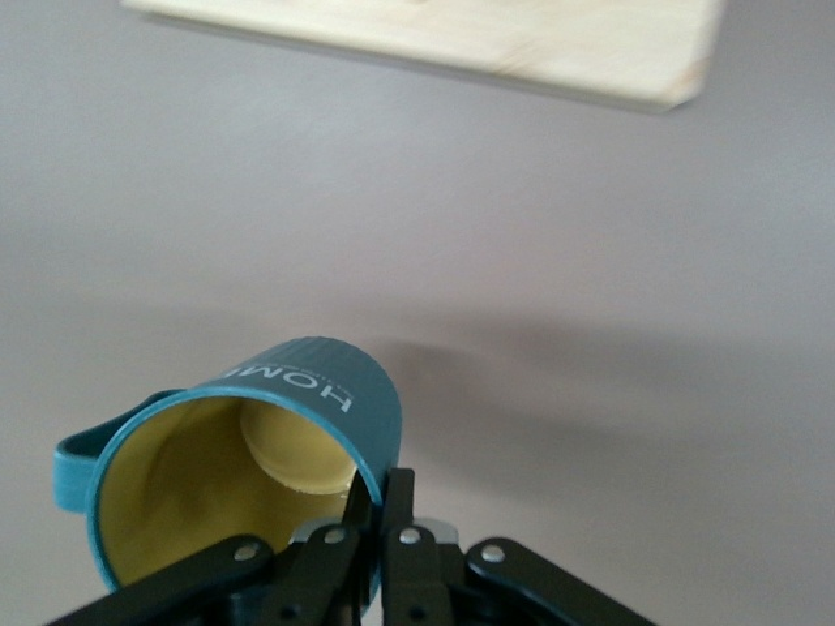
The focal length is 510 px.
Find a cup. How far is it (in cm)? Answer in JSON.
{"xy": [256, 450], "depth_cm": 22.4}
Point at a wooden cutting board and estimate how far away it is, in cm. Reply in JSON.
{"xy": [636, 52], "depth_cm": 28.3}
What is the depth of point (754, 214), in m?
0.302
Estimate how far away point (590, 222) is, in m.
0.311
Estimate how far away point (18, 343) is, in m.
0.360
